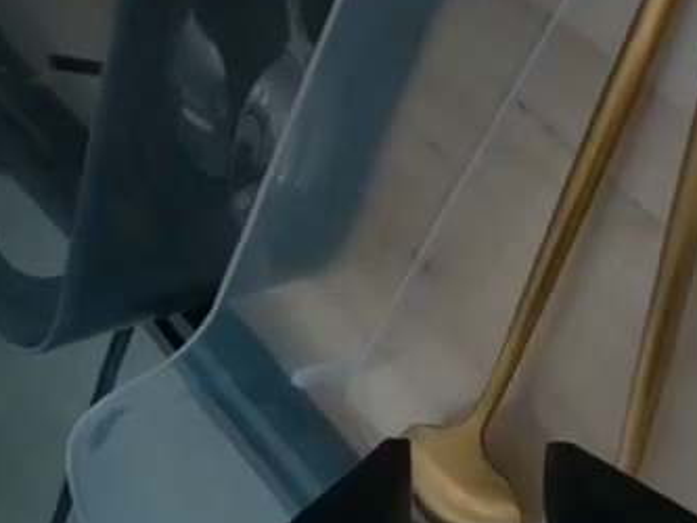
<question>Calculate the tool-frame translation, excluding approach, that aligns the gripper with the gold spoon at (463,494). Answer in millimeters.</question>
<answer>2 to the left, then 30 down</answer>
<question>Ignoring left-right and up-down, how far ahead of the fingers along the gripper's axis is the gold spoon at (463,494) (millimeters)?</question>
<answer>44</answer>
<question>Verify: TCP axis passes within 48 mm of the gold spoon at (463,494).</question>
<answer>Yes</answer>
